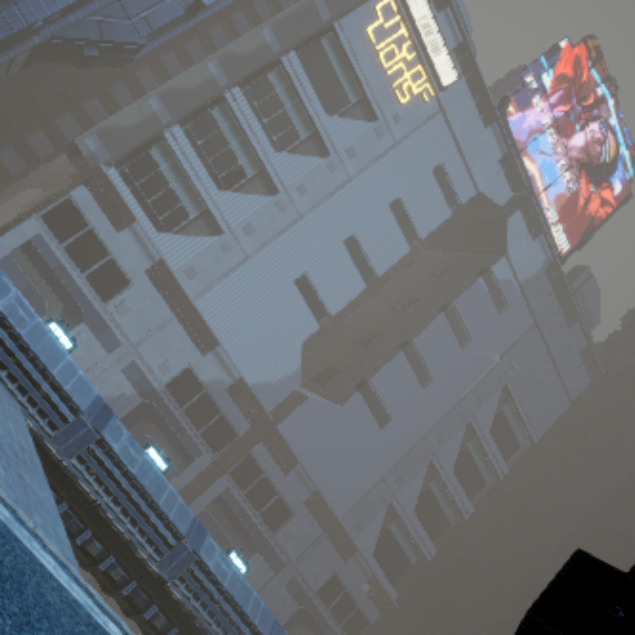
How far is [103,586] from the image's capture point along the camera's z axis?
21499 millimetres

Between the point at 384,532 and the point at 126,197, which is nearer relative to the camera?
the point at 126,197

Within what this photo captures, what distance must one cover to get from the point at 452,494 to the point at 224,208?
38.8 meters

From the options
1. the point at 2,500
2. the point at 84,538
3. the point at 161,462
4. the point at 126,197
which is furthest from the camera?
the point at 126,197

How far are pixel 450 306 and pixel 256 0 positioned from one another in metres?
37.2

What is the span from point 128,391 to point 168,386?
326 centimetres

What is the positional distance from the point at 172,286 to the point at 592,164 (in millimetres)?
49376

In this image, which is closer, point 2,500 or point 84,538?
point 2,500

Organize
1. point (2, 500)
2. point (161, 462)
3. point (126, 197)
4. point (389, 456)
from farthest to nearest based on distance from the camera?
point (389, 456), point (126, 197), point (161, 462), point (2, 500)

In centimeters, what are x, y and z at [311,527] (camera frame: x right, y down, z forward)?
(-82, 1894, 5691)

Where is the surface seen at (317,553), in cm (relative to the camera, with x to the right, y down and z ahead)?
(-31, 2160, 5771)

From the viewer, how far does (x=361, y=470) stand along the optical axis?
58.9 metres

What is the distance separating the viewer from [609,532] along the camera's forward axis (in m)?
67.5

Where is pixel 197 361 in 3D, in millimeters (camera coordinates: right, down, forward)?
(-9790, 3418, 48367)

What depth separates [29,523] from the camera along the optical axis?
8.68 m

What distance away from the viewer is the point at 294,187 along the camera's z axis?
50835 millimetres

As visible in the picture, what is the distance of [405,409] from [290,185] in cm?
2464

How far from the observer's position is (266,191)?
50036 millimetres

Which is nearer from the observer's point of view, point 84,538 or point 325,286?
point 84,538

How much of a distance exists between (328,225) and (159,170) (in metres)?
15.6

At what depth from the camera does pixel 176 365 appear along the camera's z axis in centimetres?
4745

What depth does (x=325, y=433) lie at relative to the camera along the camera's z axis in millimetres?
56101

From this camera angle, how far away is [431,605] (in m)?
67.8
